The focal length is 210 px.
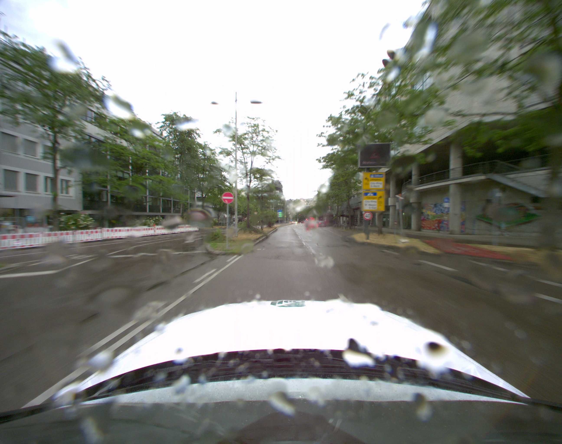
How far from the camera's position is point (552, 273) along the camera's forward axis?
6.01m

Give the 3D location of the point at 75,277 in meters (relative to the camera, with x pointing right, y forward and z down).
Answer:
(-6.35, 6.36, 1.69)

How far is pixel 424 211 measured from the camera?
24618 mm

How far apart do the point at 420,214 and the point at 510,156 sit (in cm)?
1166

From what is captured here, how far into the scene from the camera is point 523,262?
7425mm

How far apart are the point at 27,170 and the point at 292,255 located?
26.7 meters

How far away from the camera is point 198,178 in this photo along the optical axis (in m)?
45.3

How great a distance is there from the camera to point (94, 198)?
3201 cm

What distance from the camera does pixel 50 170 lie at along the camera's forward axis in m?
21.4

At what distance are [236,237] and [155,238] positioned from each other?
1452cm

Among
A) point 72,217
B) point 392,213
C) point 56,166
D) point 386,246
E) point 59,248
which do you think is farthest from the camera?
point 392,213

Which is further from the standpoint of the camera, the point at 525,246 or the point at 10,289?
the point at 525,246

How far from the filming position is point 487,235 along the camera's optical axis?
16.7 meters

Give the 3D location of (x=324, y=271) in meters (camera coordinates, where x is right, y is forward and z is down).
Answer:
(1.26, 6.63, 1.56)

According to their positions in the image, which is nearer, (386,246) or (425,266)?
(425,266)

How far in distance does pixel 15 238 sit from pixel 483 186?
3406cm

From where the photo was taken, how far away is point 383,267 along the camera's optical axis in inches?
277

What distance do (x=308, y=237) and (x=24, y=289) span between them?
1742 centimetres

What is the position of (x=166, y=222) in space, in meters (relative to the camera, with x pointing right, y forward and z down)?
(-18.07, 32.06, 0.33)

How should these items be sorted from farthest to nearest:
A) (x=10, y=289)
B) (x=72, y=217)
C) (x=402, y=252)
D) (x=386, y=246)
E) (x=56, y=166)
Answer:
(x=56, y=166)
(x=72, y=217)
(x=386, y=246)
(x=402, y=252)
(x=10, y=289)

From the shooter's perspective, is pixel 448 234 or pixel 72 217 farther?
pixel 72 217

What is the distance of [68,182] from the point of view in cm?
2340

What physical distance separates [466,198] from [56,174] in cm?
4042
